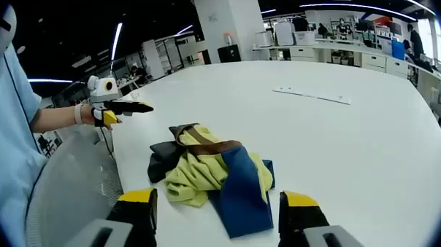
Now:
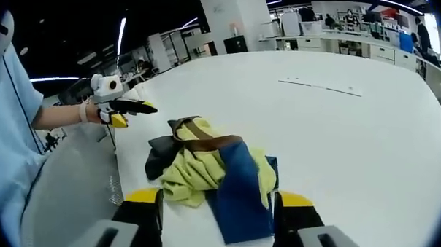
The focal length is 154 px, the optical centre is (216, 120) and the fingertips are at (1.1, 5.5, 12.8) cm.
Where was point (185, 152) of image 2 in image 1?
[188, 156]
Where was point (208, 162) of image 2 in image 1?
[211, 165]
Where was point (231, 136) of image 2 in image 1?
[231, 141]
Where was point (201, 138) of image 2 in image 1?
[203, 143]
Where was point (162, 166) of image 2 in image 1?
[165, 169]
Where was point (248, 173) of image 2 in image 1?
[249, 174]
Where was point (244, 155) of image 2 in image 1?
[245, 158]
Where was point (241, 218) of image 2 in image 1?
[243, 213]
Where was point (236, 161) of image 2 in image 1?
[238, 163]
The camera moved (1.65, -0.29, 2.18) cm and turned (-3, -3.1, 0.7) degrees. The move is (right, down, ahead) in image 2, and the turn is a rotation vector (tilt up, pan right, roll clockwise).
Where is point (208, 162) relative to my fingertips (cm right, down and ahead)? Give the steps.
In image 1: (211, 165)
Lens distortion: small
Without the rotation = (211, 165) rotated by (3, 3.1, -0.7) degrees = (220, 156)
Disparity in x = 220 - 208 = 12 px
Pixels from centre = 220 - 216 = 4 px
Depth = (focal length * move right - pixels from centre * move ahead) / disparity = (154 * 1.65 - 4 * 2.18) / 12 = (254.1 - 8.72) / 12 = 245.38 / 12 = 20.4 cm
Right of the camera ~ -1.1 cm
Down from the camera ~ 5.8 cm
From the fingertips = (right, down, depth) - fingertips = (-1.1, 5.8, 20.4) - (1.1, 5.5, 12.8) = (-2.2, 0.3, 7.6) cm
Would the fingertips close on that exact spot? no
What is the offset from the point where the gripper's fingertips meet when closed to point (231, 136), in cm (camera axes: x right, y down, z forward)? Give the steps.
In image 1: (231, 141)
Lens distortion: small
Without the rotation = (231, 141) rotated by (3, 3.1, -0.7) degrees = (240, 133)
Disparity in x = 240 - 231 = 9 px, too small to triangulate
Depth by eye ~ 21.9 cm
Right of the camera = (x - centre x) * depth / focal length = (231 - 216) * 21.9 / 154 = 2.1 cm
Down from the camera = (y - centre y) * depth / focal length = (136 - 120) * 21.9 / 154 = 2.3 cm
From the fingertips = (right, down, depth) - fingertips = (2.1, 2.3, 21.9) - (1.1, 5.5, 12.8) = (1.0, -3.2, 9.1) cm
Would the fingertips close on that exact spot? no
